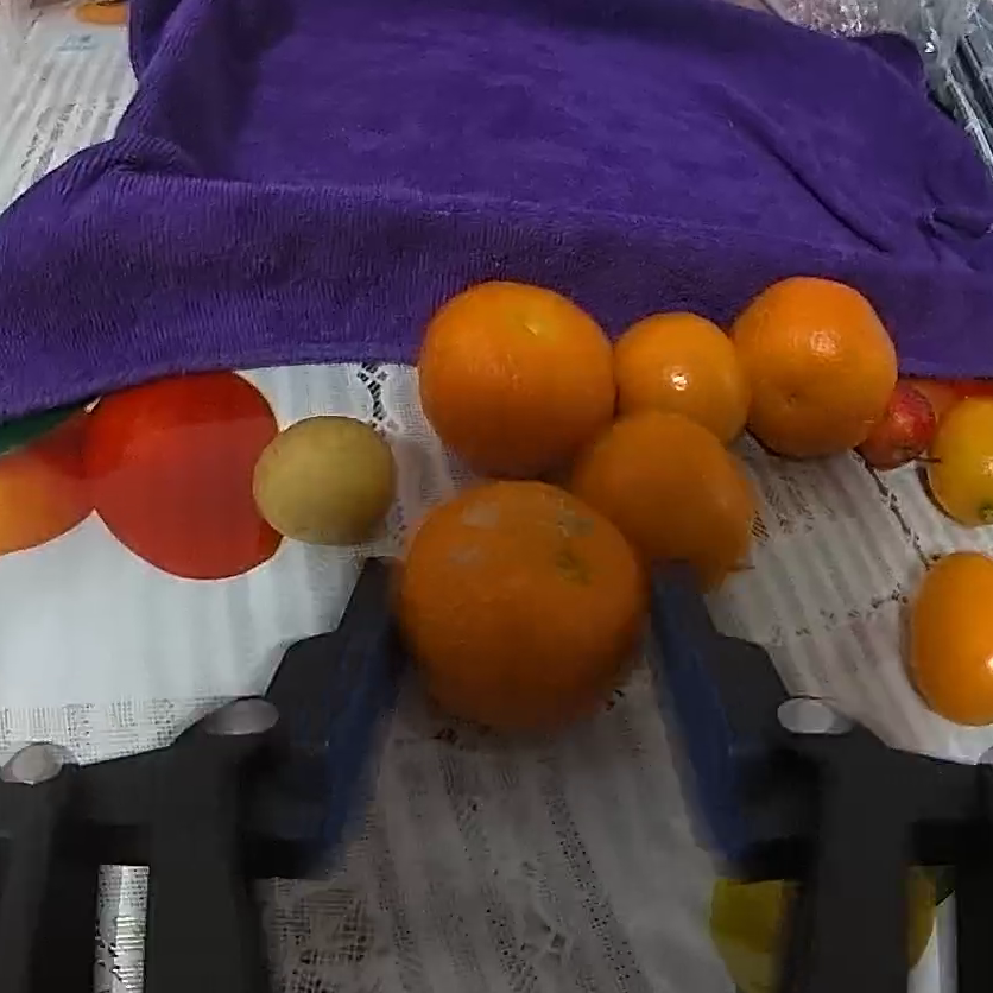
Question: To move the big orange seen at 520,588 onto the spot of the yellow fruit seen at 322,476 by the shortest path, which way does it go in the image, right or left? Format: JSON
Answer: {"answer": "left"}

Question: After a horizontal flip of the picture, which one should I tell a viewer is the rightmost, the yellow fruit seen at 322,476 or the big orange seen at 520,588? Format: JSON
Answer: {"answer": "the yellow fruit"}

